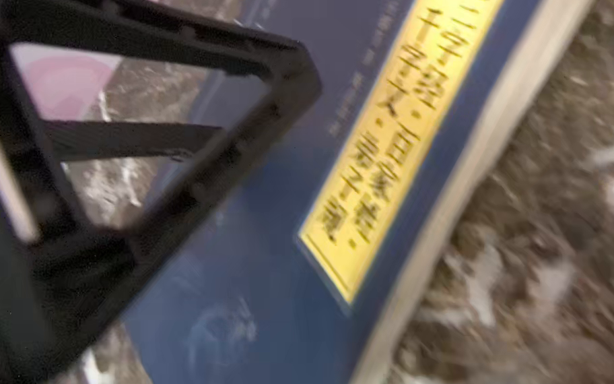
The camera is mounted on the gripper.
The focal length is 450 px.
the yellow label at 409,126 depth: 0.117m.
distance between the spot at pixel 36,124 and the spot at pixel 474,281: 0.098m.
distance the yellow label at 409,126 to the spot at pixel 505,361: 0.061m.
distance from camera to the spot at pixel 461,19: 0.107m.
